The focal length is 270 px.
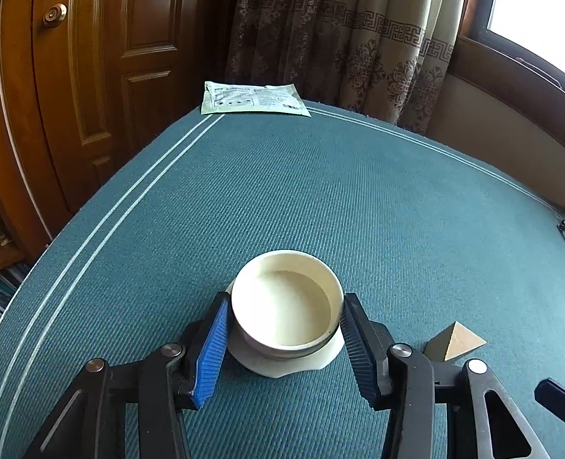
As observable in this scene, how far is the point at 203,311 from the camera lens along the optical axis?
0.450 ft

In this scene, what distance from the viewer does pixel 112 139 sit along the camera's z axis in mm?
717

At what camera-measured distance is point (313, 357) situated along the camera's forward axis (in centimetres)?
11.1

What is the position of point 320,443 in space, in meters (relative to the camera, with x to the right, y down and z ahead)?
(0.018, 0.101, 0.096)

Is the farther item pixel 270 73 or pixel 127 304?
pixel 270 73

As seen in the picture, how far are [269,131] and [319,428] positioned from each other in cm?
28.2

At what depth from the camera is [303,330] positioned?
0.110 m

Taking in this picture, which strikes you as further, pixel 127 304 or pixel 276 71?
pixel 276 71

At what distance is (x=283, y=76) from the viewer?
62.9 centimetres

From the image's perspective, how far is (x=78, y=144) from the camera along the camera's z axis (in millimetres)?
643

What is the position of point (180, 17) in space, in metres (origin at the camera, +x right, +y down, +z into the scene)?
(-0.316, -0.653, 0.589)

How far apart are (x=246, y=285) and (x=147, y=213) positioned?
11.0 cm

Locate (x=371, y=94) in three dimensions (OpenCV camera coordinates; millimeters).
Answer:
(210, -318, 551)

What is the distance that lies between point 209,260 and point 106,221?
0.088 m

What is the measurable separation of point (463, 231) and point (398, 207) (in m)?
0.076

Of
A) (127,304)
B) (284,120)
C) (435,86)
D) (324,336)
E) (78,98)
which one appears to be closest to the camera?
(324,336)

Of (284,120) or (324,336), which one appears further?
(284,120)

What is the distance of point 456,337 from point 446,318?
0.046 metres

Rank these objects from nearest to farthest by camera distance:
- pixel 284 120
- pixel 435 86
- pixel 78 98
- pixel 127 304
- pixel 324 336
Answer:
1. pixel 324 336
2. pixel 127 304
3. pixel 284 120
4. pixel 435 86
5. pixel 78 98

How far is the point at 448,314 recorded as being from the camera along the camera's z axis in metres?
0.155

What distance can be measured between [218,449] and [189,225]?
140 millimetres

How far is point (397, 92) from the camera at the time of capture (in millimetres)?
491

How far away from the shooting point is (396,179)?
262 millimetres
